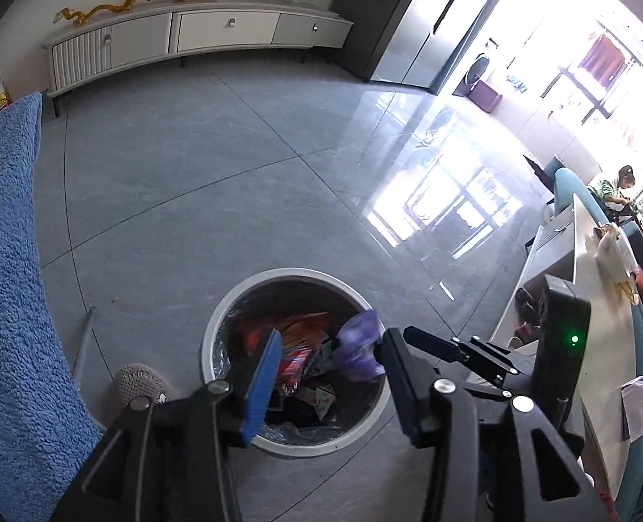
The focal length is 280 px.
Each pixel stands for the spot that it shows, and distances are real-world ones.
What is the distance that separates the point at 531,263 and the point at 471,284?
0.281 meters

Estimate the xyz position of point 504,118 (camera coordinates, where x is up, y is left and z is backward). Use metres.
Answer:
(1.864, -2.354, -2.619)

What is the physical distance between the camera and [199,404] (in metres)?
0.070

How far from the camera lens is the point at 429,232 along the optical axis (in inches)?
35.73

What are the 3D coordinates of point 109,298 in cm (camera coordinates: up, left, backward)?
(-8.2, 47.7, -47.7)

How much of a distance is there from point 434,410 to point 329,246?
26.20 inches

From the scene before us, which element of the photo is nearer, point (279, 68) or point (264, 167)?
point (264, 167)

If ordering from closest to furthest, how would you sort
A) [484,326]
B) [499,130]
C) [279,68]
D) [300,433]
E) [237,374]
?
[237,374], [300,433], [484,326], [279,68], [499,130]

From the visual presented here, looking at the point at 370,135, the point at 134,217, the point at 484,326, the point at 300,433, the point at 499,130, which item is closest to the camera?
the point at 300,433

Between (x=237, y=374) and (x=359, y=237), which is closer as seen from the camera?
(x=237, y=374)

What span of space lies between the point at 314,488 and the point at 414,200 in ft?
3.142

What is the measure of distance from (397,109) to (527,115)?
2.542m

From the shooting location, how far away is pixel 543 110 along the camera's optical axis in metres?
2.214

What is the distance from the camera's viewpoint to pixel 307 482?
0.407m

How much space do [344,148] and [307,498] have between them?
1108mm

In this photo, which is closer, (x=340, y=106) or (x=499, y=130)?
(x=340, y=106)

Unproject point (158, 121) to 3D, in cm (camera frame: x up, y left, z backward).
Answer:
(51.9, 61.5, -79.6)

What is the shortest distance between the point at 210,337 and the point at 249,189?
1.808 ft

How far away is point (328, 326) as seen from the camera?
0.418m

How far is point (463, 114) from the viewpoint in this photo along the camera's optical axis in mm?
2043

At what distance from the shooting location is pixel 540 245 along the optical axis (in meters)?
0.869

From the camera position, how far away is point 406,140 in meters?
1.238

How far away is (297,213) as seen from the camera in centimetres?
75.6
